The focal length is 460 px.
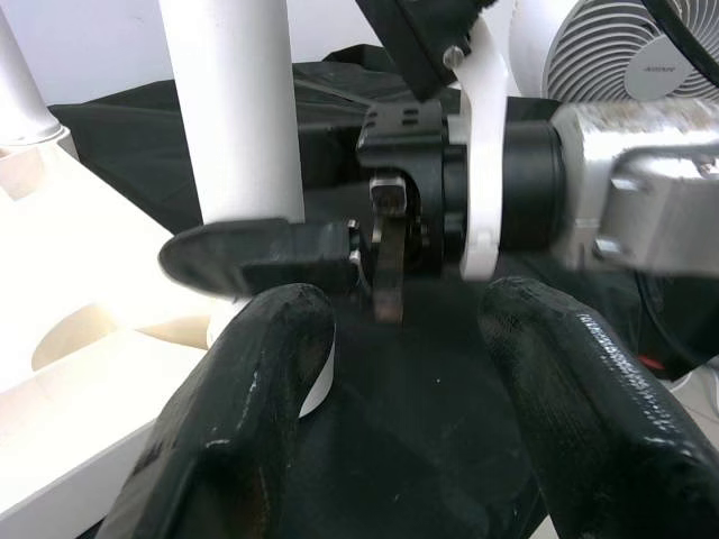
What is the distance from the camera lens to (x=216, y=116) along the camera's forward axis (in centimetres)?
14.3

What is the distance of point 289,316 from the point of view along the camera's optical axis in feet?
0.264

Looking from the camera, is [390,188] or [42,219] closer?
[390,188]

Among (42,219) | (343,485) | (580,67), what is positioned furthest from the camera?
(580,67)

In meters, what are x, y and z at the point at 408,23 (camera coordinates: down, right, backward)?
(-0.063, 0.011, -0.116)

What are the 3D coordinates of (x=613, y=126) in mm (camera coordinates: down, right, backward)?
(-43, 74, -135)

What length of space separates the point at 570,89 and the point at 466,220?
1.448 ft

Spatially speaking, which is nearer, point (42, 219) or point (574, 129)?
point (574, 129)

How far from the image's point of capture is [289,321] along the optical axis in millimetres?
79

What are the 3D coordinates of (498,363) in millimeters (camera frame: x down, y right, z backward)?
(19, 27, -93)

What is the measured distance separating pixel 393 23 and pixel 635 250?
0.097 meters

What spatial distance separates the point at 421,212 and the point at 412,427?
104 mm

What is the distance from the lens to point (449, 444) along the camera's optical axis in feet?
0.642

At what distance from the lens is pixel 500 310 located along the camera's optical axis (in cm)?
8.9

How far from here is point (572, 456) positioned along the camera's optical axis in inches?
2.54

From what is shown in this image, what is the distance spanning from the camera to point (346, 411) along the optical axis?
0.674ft

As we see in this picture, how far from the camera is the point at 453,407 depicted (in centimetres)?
20.8

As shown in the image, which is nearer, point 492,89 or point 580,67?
point 492,89

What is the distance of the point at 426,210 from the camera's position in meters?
0.145

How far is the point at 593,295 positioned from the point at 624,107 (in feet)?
0.489

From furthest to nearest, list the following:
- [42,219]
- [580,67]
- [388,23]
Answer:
[580,67]
[42,219]
[388,23]

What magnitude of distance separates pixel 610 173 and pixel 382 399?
0.133 metres

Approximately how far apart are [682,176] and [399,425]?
0.462 ft
